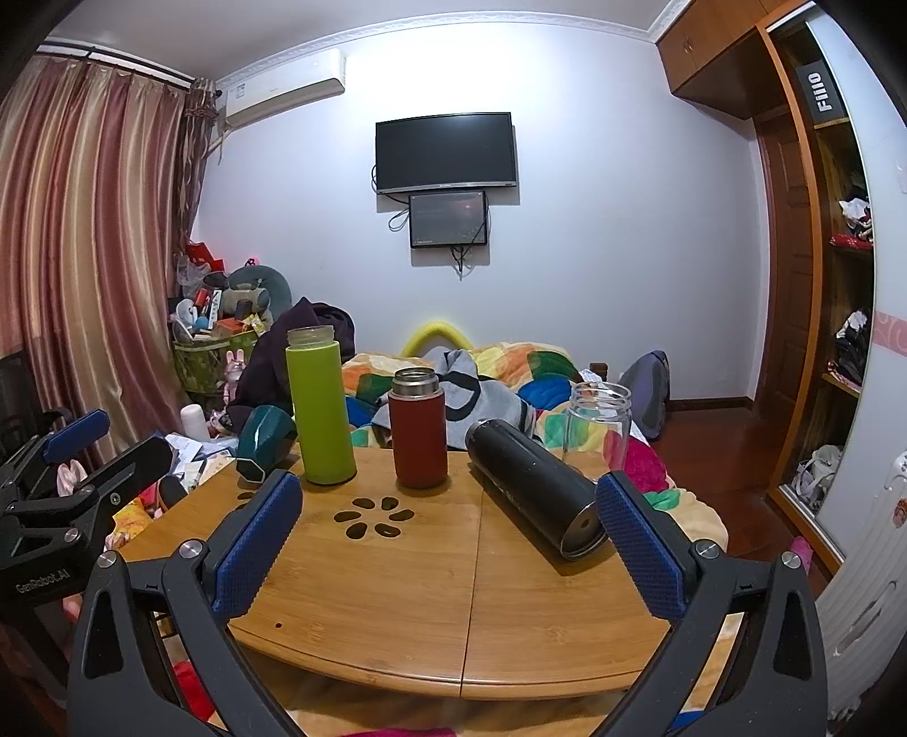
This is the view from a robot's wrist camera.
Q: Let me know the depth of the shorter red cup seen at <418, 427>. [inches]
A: about 14.2 inches
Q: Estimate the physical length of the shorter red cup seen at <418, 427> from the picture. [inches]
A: about 5.5 inches
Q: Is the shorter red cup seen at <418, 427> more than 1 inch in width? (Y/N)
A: Y
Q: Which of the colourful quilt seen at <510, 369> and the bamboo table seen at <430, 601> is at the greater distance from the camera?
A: the colourful quilt
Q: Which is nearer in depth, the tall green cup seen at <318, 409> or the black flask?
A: the black flask
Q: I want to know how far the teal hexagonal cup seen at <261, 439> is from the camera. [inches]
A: about 15.2 inches
